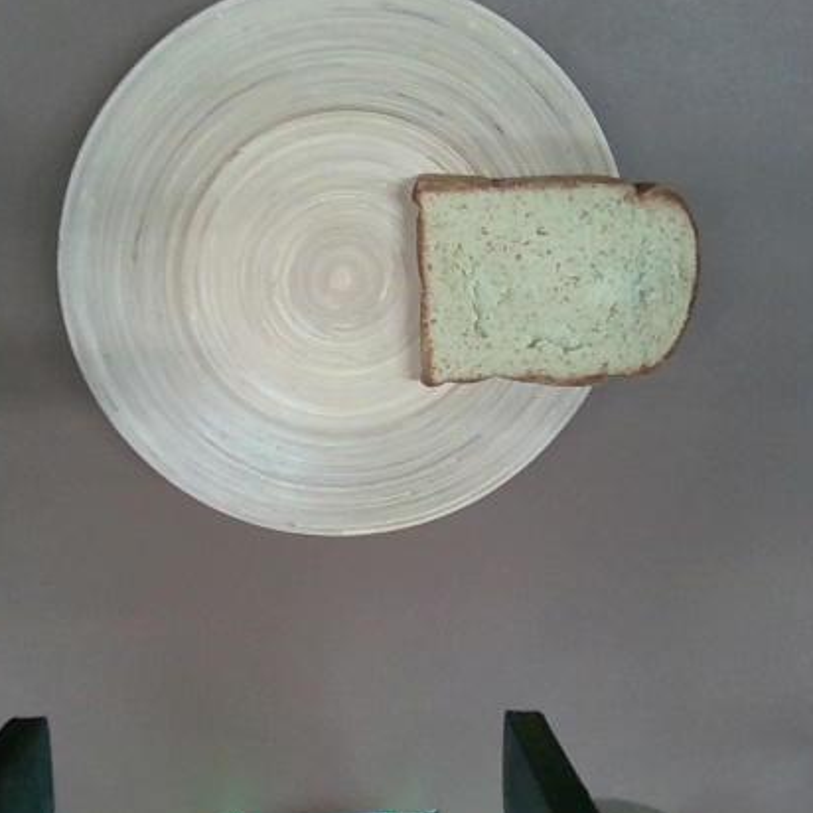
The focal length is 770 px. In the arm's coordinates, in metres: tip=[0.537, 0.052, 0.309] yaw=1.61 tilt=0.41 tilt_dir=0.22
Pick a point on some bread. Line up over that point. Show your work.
Bread: pixel (557, 281)
Spot straight below the gripper: (266, 295)
Offset right in the image ≈ 0.155 m
Offset up in the image ≈ 0.014 m
Image right, in the arm's axes = (cos(yaw), sin(yaw)) = (cos(1.61), sin(1.61)) = (-0.039, 0.999)
Image up, in the arm's axes = (-sin(yaw), cos(yaw)) = (-0.999, -0.039)
Move = offset right × image right + offset up × image up = 0.155 × (-0.039, 0.999) + 0.014 × (-0.999, -0.039) = (-0.020, 0.154) m
Goal = tip + move = (0.537, 0.052) + (-0.020, 0.154) = (0.517, 0.206) m
Distance to move = √((-0.020)² + 0.154²) = 0.155 m
Already lined up (within 0.02 m)? 0.155 ≥ 0.02, so no
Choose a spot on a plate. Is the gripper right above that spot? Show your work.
Plate: pixel (241, 283)
Spot straight below the gripper: (266, 295)
Offset right in the image ≈ -0.013 m
Offset up in the image ≈ 0.009 m
Image right, in the arm's axes = (cos(yaw), sin(yaw)) = (cos(1.61), sin(1.61)) = (-0.039, 0.999)
Image up, in the arm's axes = (-sin(yaw), cos(yaw)) = (-0.999, -0.039)
Move = offset right × image right + offset up × image up = -0.013 × (-0.039, 0.999) + 0.009 × (-0.999, -0.039) = (-0.008, -0.013) m
Goal = tip + move = (0.537, 0.052) + (-0.008, -0.013) = (0.529, 0.039) m
Distance to move = √((-0.008)² + (-0.013)²) = 0.015 m
Lined up (within 0.02 m)? 0.015 < 0.02, so yes
